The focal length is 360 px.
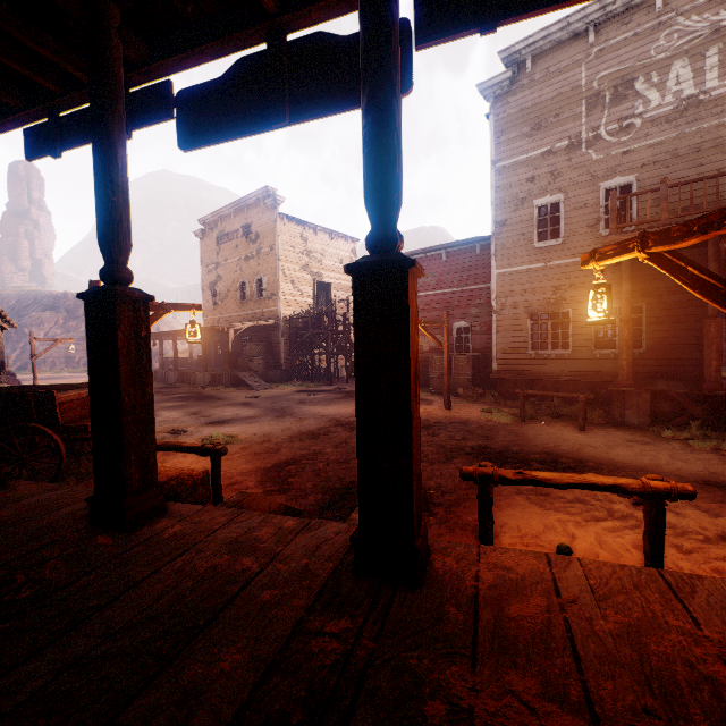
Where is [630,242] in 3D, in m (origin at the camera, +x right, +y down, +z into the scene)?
(2.28, -1.03, 3.10)

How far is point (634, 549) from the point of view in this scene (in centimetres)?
382

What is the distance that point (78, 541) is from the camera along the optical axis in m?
2.37

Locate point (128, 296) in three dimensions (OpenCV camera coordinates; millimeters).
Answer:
(-1623, -460, 2516)

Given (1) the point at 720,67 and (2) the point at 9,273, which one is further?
(2) the point at 9,273

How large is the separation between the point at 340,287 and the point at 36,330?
52.8m

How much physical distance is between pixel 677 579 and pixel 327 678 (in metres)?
1.78

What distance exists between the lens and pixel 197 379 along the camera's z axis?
2322 cm

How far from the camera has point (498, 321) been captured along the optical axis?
14117mm

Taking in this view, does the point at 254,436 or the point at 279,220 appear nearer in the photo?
the point at 254,436

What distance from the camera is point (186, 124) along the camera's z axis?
311cm

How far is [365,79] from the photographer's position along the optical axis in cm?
187

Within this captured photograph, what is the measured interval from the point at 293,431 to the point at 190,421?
164 inches

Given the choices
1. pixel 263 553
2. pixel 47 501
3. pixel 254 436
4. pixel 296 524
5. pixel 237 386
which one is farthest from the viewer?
pixel 237 386

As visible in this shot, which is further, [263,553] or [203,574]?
[263,553]

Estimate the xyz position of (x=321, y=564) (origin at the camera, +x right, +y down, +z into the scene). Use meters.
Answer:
(-0.23, 1.12, 2.02)

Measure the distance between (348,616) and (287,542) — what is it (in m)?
0.76

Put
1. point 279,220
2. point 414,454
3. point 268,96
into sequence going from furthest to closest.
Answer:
point 279,220 > point 268,96 > point 414,454

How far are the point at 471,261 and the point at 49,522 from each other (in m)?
17.9

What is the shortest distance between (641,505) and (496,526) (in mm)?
2178

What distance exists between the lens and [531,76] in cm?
1298

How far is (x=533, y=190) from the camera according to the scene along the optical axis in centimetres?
1311

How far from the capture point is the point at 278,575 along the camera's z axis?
6.34ft
